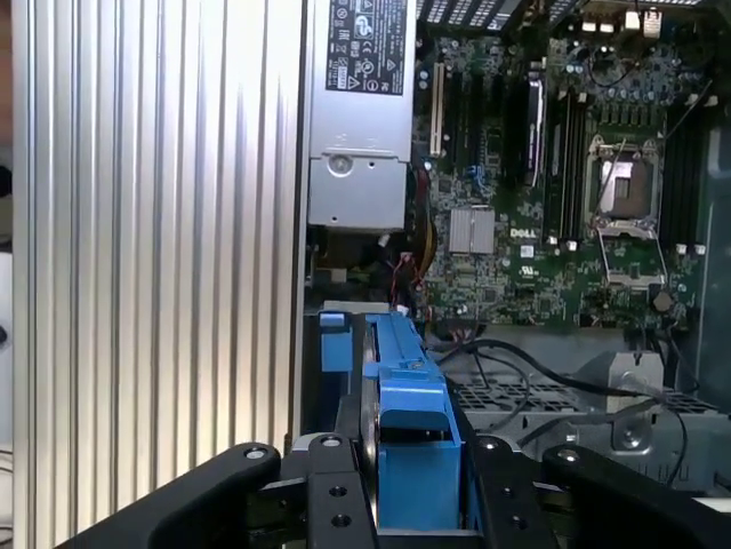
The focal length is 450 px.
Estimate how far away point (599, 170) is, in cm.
44.8
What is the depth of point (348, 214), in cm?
29.4
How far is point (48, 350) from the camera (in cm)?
44.6
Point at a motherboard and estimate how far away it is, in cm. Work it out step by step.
Location: (575, 239)
Opposite edges: (553, 326), (566, 38)
Apparent size = √((566 - 553)² + (326 - 38)²) = 288 px
Real size ≈ 28.3 cm
Distance from the camera = focal length · real size / apparent size = 450 · 28.3 / 288 = 44.2 cm
